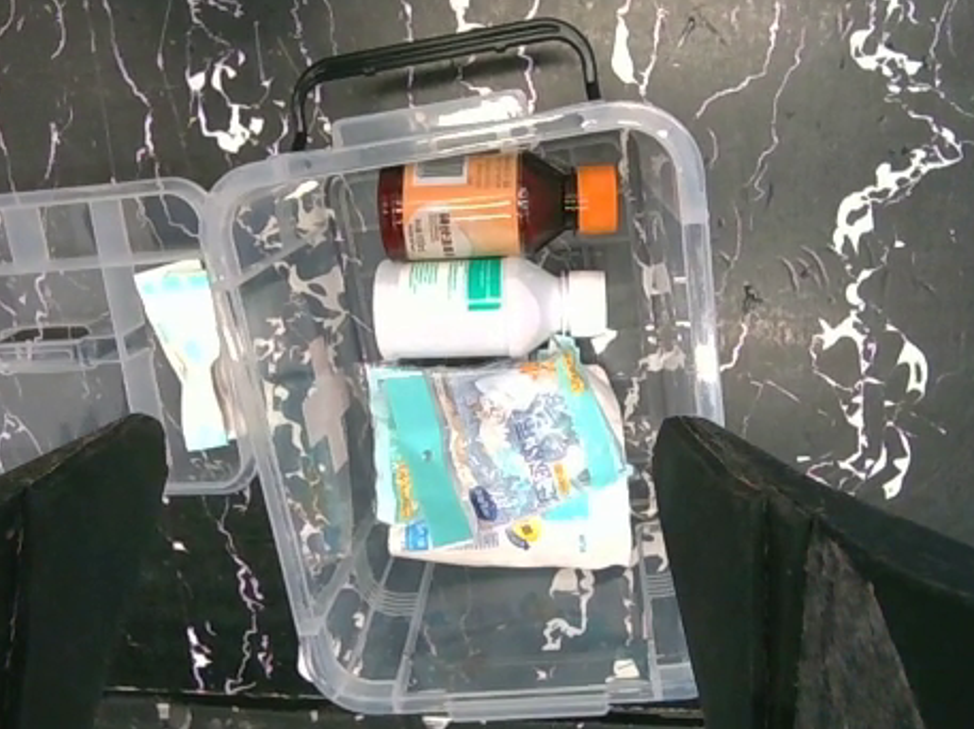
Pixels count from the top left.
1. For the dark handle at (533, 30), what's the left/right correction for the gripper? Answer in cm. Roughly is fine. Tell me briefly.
Something like 5 cm to the right.
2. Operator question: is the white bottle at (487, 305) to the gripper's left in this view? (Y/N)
N.
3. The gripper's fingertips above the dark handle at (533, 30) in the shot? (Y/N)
N.
